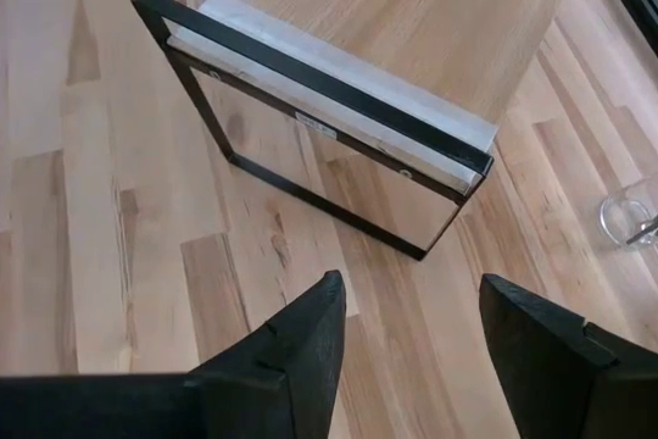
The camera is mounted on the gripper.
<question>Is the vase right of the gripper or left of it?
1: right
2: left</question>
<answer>1</answer>
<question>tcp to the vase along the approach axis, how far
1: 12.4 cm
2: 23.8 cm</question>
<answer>2</answer>
